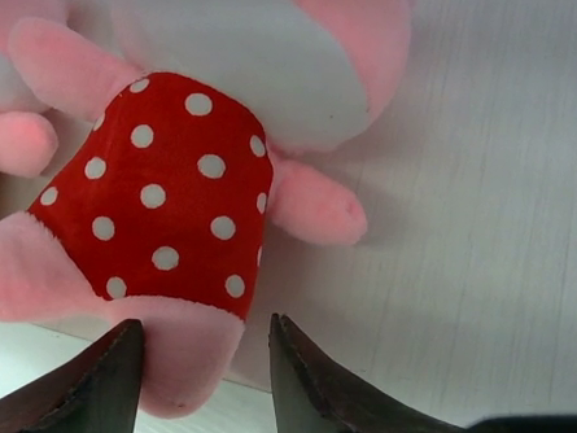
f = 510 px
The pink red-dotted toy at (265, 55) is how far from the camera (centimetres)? 15.0
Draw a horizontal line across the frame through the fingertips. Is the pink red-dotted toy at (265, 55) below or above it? above
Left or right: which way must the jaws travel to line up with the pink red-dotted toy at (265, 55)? right
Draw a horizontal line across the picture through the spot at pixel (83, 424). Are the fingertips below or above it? above
